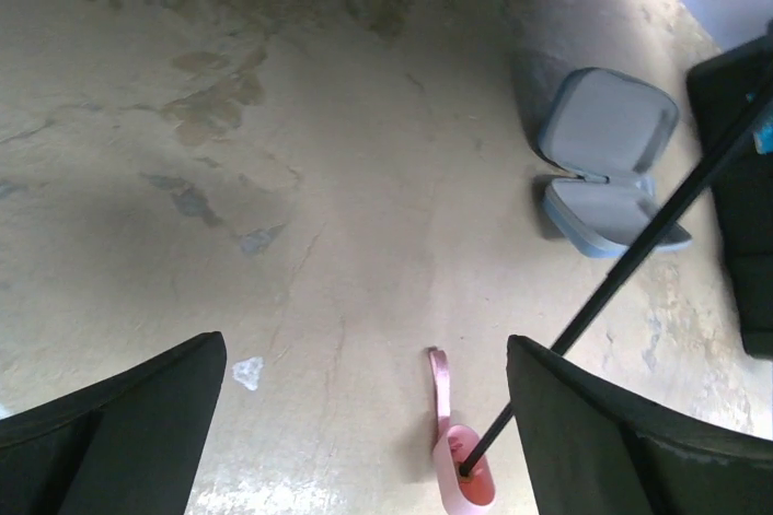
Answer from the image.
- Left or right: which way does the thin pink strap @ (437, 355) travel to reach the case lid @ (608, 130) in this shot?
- Right.
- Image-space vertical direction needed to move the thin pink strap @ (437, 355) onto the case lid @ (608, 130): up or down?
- Up.
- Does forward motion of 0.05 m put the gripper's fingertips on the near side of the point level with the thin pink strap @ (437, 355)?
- Yes.
